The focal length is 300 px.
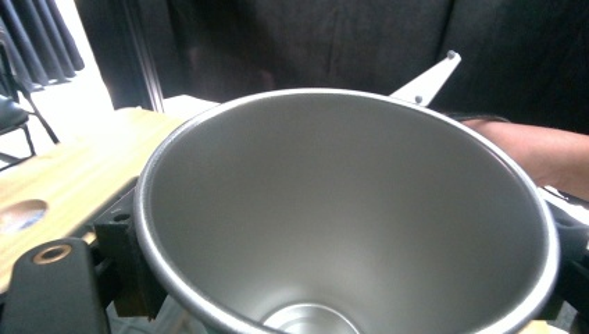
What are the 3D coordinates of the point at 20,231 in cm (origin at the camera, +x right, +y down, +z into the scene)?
(-28.0, 6.6, 30.6)

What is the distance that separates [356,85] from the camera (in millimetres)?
1134

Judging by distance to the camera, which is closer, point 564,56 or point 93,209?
point 93,209

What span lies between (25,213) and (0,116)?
715 mm

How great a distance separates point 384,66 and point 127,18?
38.63 inches

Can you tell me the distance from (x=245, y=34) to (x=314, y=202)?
4.000 feet

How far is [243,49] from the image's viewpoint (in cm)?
123.9

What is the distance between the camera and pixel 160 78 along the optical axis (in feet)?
4.504

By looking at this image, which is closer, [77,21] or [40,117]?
[40,117]

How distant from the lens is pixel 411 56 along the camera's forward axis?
3.346 feet

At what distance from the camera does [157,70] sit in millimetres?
1345

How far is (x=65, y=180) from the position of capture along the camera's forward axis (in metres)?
0.369

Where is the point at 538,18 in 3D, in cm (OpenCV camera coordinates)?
(69.5, -42.3, 85.5)

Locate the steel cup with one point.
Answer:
[347,209]

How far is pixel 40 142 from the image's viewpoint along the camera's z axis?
57.30 inches

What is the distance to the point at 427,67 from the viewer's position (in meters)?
1.019

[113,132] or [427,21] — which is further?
[427,21]

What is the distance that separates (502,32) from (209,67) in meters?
1.107
